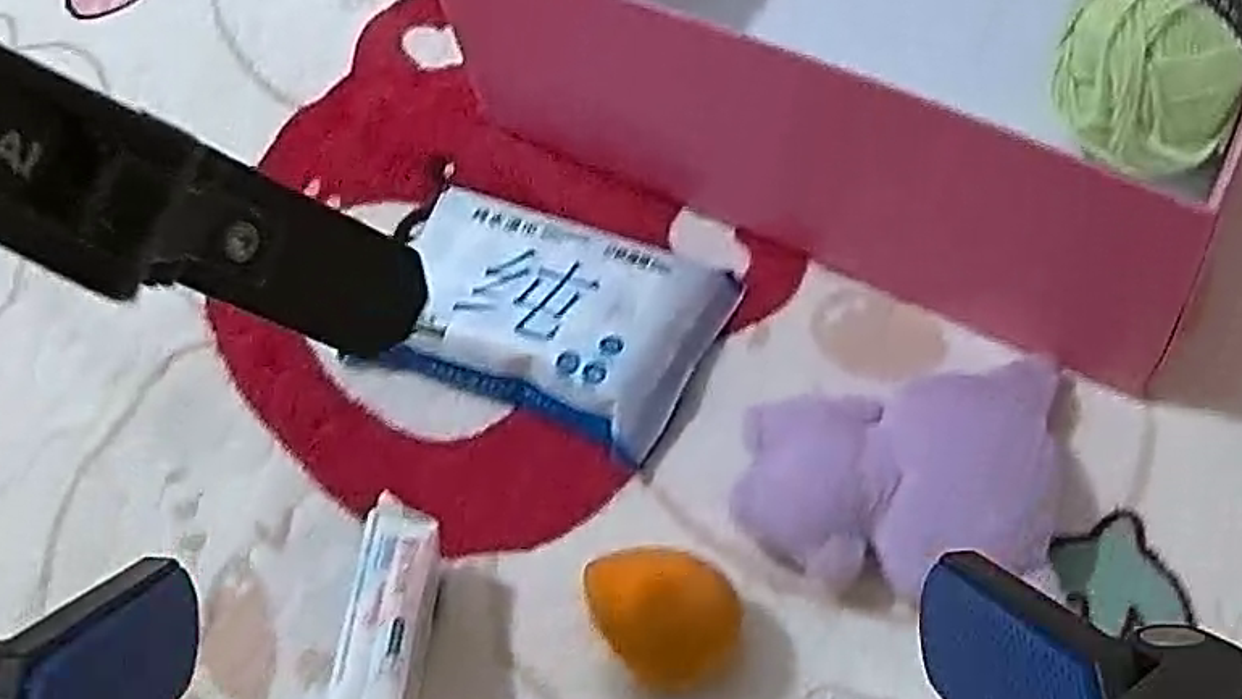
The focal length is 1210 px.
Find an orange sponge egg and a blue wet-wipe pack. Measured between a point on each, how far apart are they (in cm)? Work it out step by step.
Orange sponge egg: pixel (662, 611), depth ≈ 33.8 cm
Blue wet-wipe pack: pixel (581, 326), depth ≈ 40.9 cm
Difference across the image ≈ 8.3 cm
Depth difference = 40.9 - 33.8 = 7.1 cm
Straight-line distance = sqrt(difference across the image^2 + depth difference^2) = sqrt(8.3^2 + 7.1^2) = 10.9 cm
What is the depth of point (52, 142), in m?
0.131
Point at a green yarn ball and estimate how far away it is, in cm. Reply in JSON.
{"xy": [1146, 65], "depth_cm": 37.6}
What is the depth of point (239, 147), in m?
0.520
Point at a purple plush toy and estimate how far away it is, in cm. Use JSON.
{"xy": [941, 465], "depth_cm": 34.5}
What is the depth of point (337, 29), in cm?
55.2
